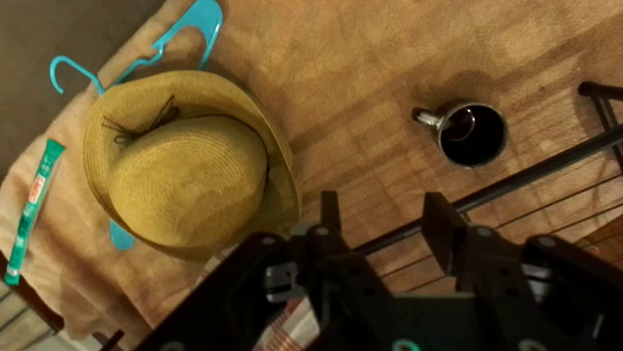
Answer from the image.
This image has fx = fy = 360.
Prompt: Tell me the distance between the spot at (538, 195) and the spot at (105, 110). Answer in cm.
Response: 57.6

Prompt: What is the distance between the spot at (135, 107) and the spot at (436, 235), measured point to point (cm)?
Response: 43.3

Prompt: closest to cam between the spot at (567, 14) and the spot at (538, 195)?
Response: spot at (567, 14)

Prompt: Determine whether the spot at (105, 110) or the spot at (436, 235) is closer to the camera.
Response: spot at (436, 235)

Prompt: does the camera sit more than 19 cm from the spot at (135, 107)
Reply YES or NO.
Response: YES

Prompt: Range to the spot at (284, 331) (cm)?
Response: 27.0

